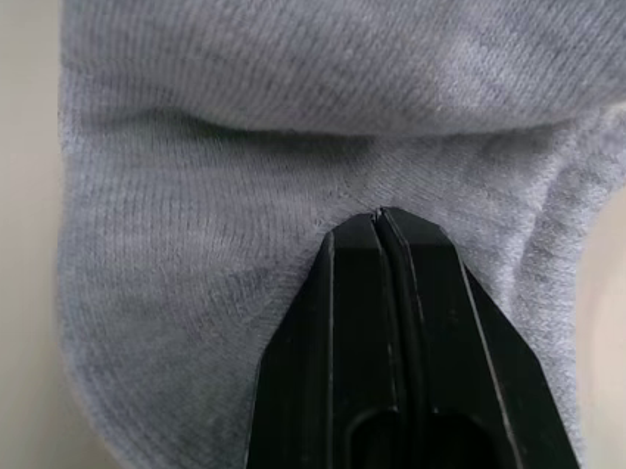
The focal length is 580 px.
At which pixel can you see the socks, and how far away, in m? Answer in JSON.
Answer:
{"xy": [355, 62], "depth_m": 0.070}

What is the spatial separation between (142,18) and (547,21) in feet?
0.162

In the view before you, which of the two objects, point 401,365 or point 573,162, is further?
point 573,162

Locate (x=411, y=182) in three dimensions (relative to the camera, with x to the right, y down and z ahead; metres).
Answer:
(0.016, -0.009, 0.095)

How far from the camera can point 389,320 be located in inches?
2.59

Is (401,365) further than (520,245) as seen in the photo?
No

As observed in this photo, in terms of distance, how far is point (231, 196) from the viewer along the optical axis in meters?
0.092

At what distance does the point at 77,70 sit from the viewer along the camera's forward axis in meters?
0.092

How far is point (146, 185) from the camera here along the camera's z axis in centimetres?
9.1

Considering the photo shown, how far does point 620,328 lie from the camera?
0.095 metres

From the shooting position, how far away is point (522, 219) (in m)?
0.094

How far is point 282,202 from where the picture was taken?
0.093 meters

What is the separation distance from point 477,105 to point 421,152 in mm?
19

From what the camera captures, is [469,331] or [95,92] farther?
[95,92]

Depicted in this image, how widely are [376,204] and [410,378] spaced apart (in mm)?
39

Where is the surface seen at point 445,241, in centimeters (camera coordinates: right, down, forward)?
(1.7, 0.1, 7.3)

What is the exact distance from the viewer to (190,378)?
0.271ft
